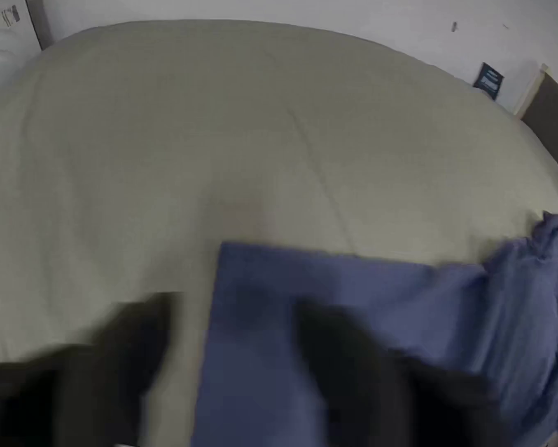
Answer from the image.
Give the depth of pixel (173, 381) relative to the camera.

~0.110 m

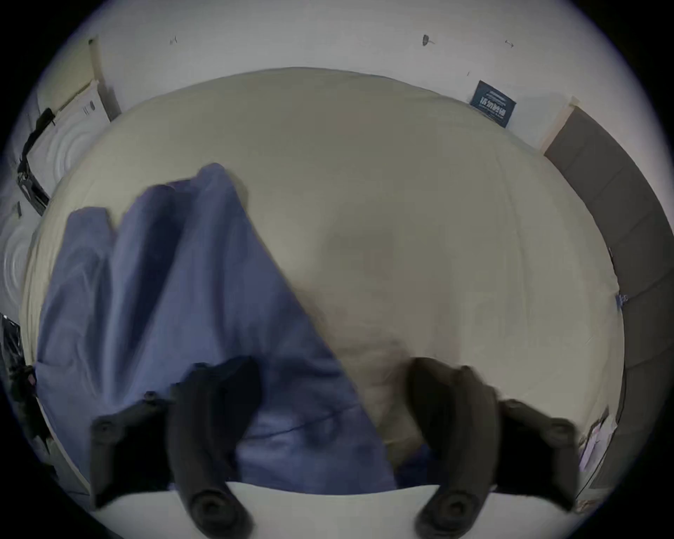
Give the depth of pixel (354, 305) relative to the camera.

~0.119 m

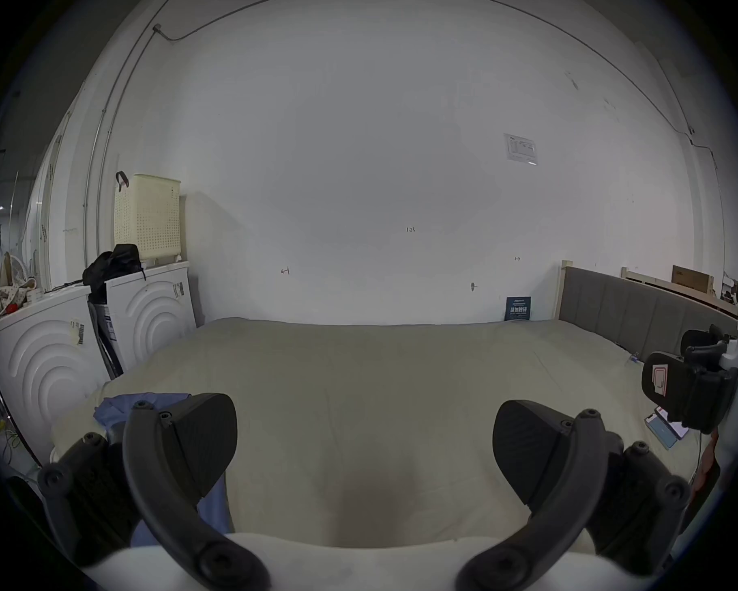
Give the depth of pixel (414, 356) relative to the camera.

~0.784 m

